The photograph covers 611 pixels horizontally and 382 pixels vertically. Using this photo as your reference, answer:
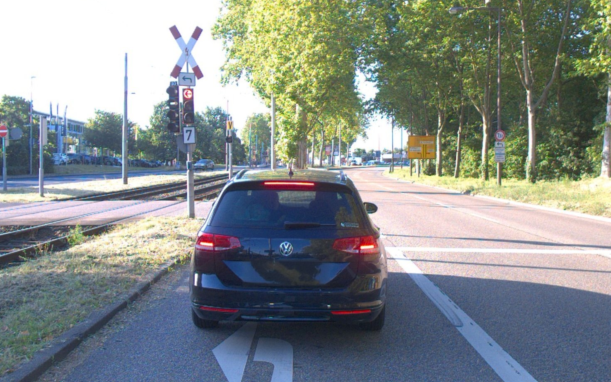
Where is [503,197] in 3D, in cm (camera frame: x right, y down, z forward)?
(944, 27, 3177)

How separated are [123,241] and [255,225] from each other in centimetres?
701

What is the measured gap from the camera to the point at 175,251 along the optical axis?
422 inches

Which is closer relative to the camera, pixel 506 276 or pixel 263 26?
pixel 506 276

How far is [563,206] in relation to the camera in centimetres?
2441

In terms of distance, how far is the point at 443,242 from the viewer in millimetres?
13367

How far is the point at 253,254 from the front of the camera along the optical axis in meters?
5.42

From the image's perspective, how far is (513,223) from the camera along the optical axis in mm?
17956

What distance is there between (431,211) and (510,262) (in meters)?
11.4

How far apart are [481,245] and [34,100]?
71.1 meters

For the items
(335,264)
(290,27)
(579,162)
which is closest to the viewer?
(335,264)

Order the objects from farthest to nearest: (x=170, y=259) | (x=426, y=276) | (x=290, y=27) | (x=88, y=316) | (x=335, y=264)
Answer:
(x=290, y=27) → (x=170, y=259) → (x=426, y=276) → (x=88, y=316) → (x=335, y=264)

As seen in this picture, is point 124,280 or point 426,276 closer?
point 124,280

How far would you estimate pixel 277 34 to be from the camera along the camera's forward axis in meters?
36.9

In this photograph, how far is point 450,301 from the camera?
7707 mm

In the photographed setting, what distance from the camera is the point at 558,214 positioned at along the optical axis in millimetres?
22046

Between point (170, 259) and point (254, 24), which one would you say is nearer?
point (170, 259)

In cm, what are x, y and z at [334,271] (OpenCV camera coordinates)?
(24, 61, 541)

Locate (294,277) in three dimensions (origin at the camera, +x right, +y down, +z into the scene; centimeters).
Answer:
(-9, 67, 546)

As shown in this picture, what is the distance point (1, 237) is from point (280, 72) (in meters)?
28.8

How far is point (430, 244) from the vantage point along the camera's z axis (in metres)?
13.1

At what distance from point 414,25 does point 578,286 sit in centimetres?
4145

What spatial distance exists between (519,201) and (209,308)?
2539 centimetres
